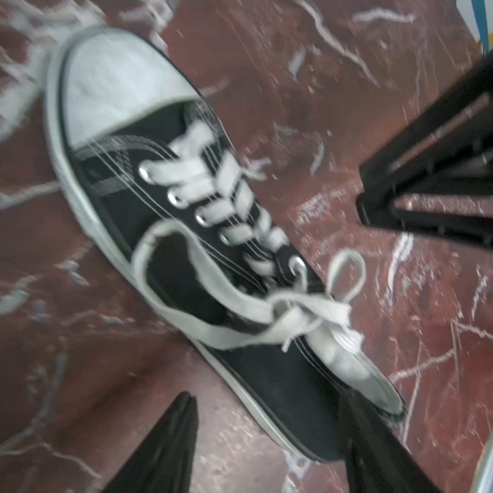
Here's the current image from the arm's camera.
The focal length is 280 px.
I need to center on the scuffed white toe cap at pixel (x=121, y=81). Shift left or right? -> left
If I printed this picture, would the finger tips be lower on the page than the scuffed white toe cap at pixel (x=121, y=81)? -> yes
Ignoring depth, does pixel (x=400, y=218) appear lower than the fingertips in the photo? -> no
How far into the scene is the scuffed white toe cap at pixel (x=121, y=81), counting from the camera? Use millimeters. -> 135
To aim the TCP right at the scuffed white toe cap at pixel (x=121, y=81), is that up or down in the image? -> up
